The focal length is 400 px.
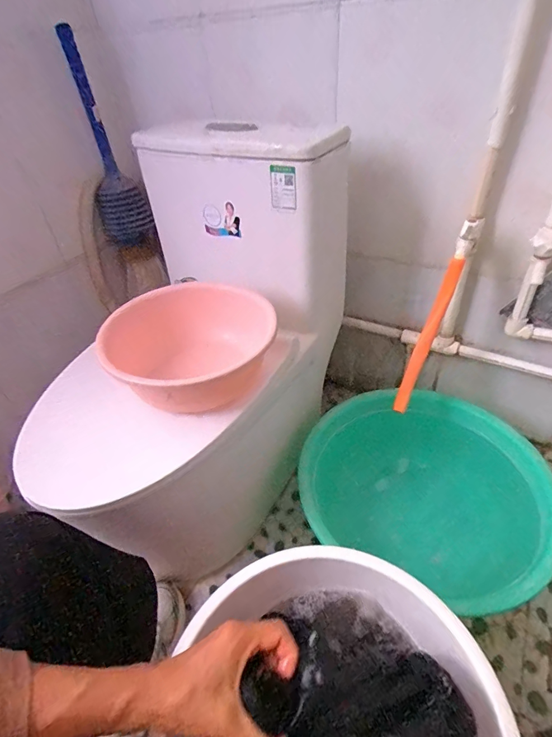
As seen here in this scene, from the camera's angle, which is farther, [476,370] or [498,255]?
[476,370]

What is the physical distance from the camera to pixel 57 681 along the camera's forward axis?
327 mm

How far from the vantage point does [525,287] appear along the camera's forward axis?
774 mm

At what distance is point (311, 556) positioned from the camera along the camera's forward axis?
49.4 cm

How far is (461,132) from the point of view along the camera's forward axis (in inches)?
28.94

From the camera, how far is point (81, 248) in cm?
106.3

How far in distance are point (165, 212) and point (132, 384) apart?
1.482ft

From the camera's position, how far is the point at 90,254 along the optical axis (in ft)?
3.515

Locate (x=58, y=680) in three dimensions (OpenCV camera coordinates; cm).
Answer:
(-18.2, 26.1, 32.8)

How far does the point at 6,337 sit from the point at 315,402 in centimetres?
90.5

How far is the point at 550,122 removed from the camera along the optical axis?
0.651 m

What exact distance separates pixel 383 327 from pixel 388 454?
32.7 cm

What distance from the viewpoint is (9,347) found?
3.782ft

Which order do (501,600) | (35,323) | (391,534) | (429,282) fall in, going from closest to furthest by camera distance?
(501,600)
(391,534)
(429,282)
(35,323)

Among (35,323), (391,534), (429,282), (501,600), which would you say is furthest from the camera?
(35,323)

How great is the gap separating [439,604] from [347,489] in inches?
14.98

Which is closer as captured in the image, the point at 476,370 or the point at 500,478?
the point at 500,478

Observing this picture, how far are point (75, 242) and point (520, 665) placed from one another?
1325 mm

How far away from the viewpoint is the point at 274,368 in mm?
694

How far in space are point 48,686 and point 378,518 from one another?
23.95 inches

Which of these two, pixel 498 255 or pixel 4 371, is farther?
pixel 4 371

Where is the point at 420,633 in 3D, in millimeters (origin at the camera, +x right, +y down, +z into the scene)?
(176, 323, 478)

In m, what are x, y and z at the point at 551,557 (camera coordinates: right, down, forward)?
(0.448, 0.308, 0.641)
